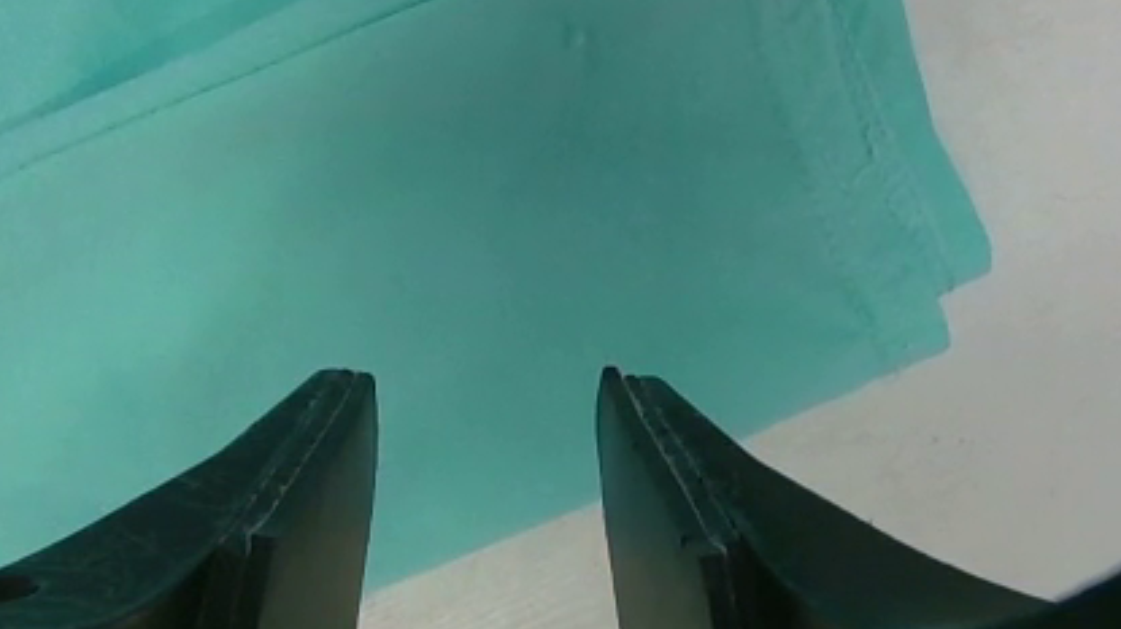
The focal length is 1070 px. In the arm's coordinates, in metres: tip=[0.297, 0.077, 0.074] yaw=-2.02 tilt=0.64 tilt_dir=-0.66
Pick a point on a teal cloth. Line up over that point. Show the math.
Teal cloth: pixel (166, 9)
Spot straight below the gripper: (417, 257)
Offset right in the image ≈ -0.046 m
Offset up in the image ≈ 0.049 m
Image right, in the arm's axes = (cos(yaw), sin(yaw)) = (cos(-2.02), sin(-2.02)) = (-0.434, -0.901)
Image up, in the arm's axes = (-sin(yaw), cos(yaw)) = (0.901, -0.434)
Move = offset right · image right + offset up · image up = -0.046 · (-0.434, -0.901) + 0.049 · (0.901, -0.434) = (0.064, 0.020) m
New position = tip + move = (0.297, 0.077) + (0.064, 0.020) = (0.361, 0.097) m
Length of the move = √(0.064² + 0.020²) = 0.067 m
Lined up before moving (within 0.02 m)? 0.067 ≥ 0.02, so no
